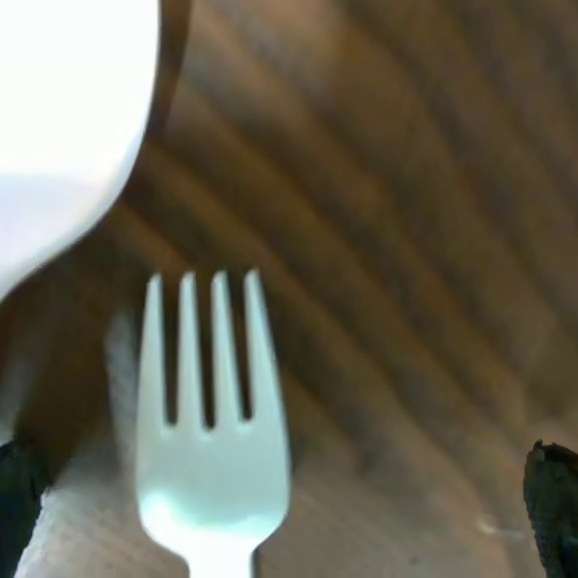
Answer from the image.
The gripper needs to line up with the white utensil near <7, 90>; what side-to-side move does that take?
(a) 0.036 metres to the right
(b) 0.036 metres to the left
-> b
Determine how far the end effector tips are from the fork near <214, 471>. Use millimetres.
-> 12 millimetres.
